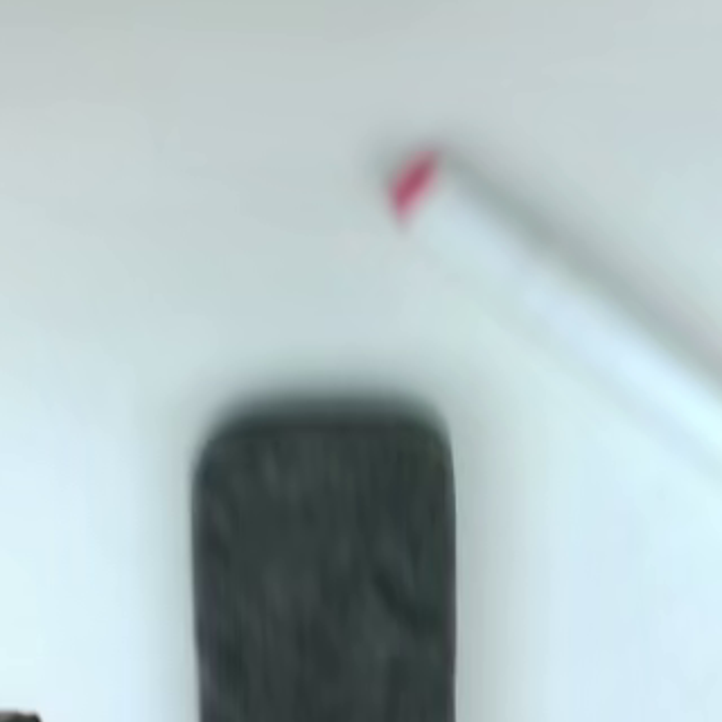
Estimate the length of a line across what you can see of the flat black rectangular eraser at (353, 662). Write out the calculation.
Physical span ≈ 5.0 cm
Edges: (197, 664), (455, 662)
Apparent span = √((455 − 197)² + (664 − 662)²) = 258 px
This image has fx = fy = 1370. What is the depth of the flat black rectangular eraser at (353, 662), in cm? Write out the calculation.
Distance = focal length × physical span ÷ apparent span = 1370 × 5.0 ÷ 258 = 26.6 cm
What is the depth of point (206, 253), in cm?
26.5
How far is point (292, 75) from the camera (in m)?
0.258
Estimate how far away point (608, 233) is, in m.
0.266
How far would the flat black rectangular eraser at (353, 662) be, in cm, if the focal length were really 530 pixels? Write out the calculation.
Distance = focal length × physical span ÷ apparent span = 530 × 5.0 ÷ 258 = 10.3 cm
